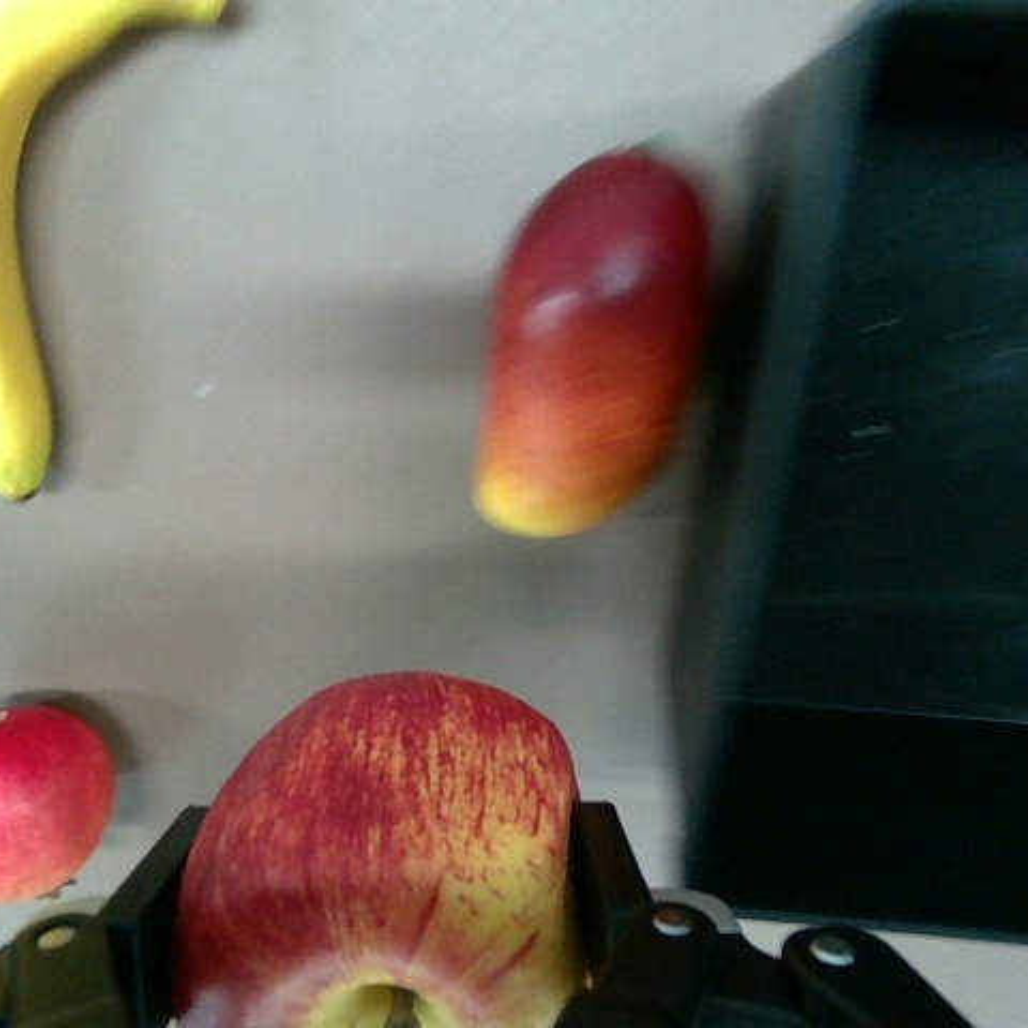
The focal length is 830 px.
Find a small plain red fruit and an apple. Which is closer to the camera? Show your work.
Small plain red fruit: at (7, 799), depth ≈ 31.5 cm
Apple: at (384, 804), depth ≈ 12.7 cm
Depths: 12.7 < 31.5
Closer: apple
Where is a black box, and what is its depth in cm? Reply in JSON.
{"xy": [917, 493], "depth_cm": 29.1}
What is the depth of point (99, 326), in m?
0.294
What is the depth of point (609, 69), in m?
0.248
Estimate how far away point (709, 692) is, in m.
0.232
